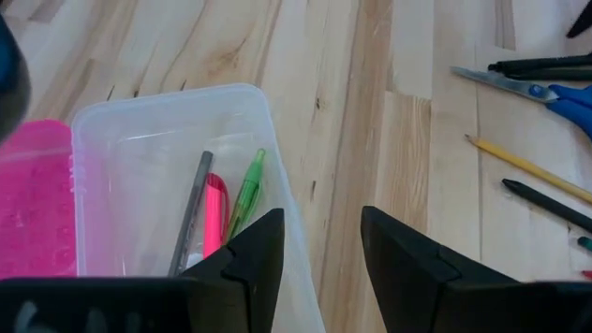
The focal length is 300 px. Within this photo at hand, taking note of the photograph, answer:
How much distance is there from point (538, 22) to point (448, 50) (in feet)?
0.39

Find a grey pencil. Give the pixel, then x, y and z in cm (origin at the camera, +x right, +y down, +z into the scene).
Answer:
(191, 213), at (-7.6, 3.5, 22.2)

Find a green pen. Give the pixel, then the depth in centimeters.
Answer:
(245, 189), 22.4 centimeters

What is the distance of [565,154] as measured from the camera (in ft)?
0.89

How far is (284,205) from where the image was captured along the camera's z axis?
22.7 cm

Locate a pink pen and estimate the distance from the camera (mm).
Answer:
(214,209), 214 mm

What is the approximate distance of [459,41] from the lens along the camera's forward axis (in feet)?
1.00

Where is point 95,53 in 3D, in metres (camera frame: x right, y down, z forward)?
(-0.177, -0.099, 0.266)

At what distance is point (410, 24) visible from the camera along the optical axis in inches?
12.12

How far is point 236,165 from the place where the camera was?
0.24 metres

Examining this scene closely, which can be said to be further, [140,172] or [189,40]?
[189,40]

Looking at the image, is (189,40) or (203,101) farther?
(189,40)

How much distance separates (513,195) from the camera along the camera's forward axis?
0.830 feet

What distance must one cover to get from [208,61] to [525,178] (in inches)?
11.68

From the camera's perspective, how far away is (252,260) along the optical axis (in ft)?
0.22

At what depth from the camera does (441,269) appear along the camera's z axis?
62 millimetres

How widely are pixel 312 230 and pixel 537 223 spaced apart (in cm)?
18.7

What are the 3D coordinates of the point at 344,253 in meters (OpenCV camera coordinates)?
(0.036, 0.065, 0.226)

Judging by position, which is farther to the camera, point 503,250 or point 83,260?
point 503,250

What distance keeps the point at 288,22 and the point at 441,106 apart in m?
0.17
